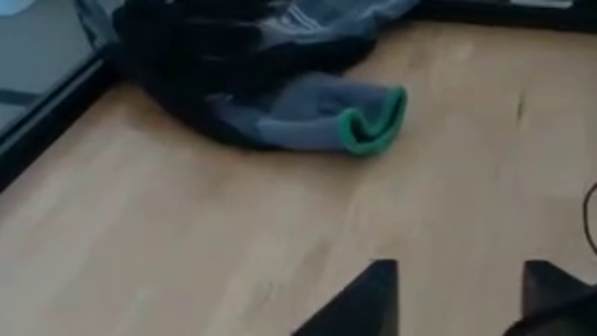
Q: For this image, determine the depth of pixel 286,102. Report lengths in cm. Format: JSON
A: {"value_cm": 40.8}
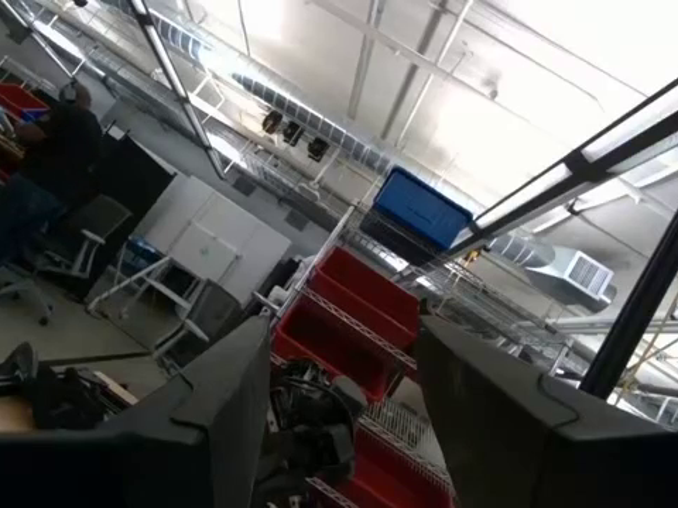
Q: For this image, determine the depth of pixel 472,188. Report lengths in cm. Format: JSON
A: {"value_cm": 373.6}
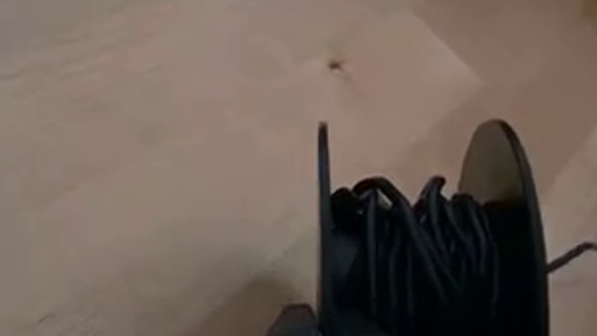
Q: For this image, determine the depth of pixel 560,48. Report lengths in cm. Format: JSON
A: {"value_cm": 30.1}
